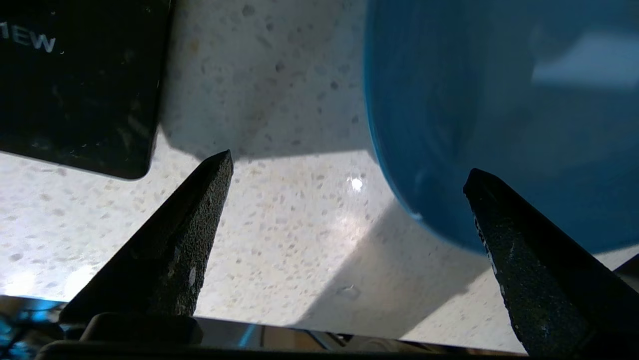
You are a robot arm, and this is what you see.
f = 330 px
Query: is the plate at 499,100 closer than 8 cm to the camera
Yes or no?
Result: No.
Query: How far does the camera sit from pixel 300,314 in centimeters? Reply in plain English.
Result: The distance from the camera to pixel 300,314 is 20.6 cm.
Query: What's the range from the camera to pixel 609,227 in centimeters? Reply in plain English.
Result: Pixel 609,227 sits 14.6 cm from the camera.
Query: Tell me how far it is between the plate at 499,100 and pixel 35,228. (Unit: centimeters) Reply in plain English.
Result: The distance separating the plate at 499,100 and pixel 35,228 is roughly 19.6 cm.
Query: How far is pixel 485,54 to pixel 392,338 in centimeters? Reply in plain English.
Result: distance from pixel 485,54 to pixel 392,338 is roughly 20.9 cm
Query: Estimate the real-world distance between pixel 300,314 and pixel 21,50. (Unit: centimeters) Reply in plain English.
Result: The distance of pixel 300,314 from pixel 21,50 is about 18.1 cm.
